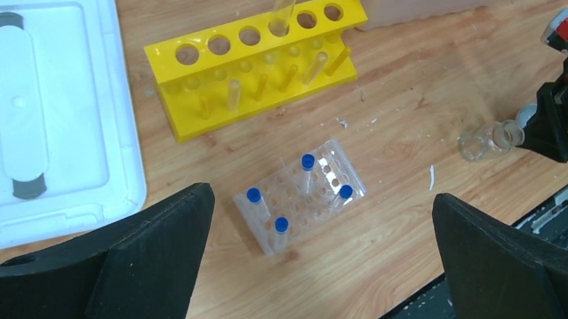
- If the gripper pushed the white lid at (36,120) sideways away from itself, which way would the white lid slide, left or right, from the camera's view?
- left
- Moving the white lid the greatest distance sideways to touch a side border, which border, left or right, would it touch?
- right
